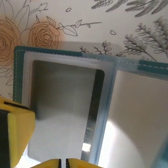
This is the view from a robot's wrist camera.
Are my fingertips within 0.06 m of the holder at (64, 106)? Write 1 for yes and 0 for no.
1
